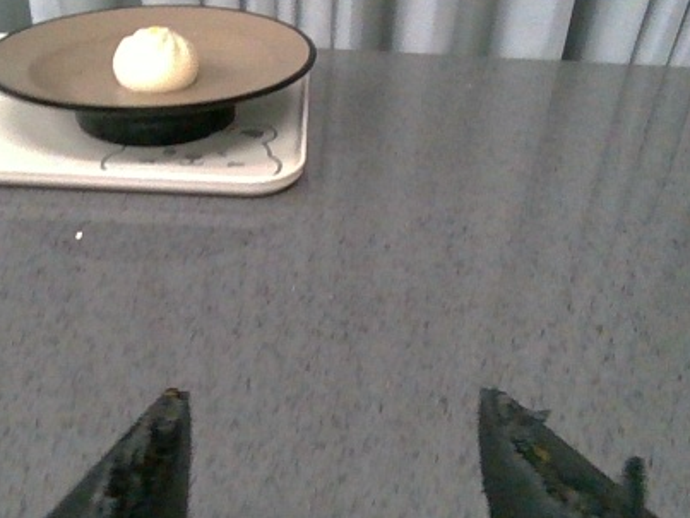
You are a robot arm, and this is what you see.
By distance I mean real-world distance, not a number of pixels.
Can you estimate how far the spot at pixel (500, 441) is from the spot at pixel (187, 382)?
I get 18.0 cm.
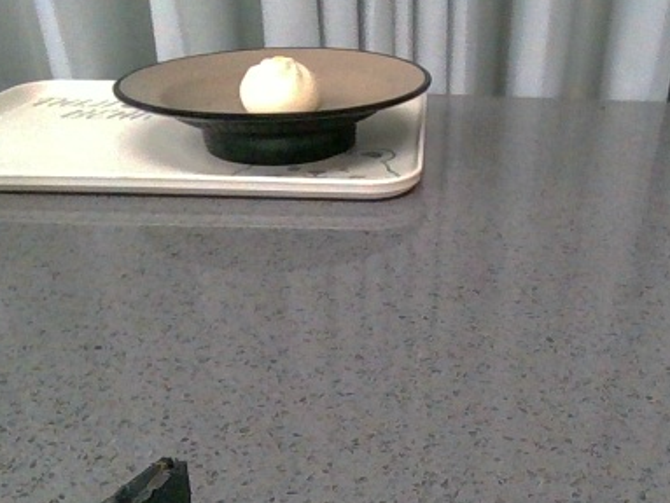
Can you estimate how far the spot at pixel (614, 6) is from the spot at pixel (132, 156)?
I get 46.6 cm.
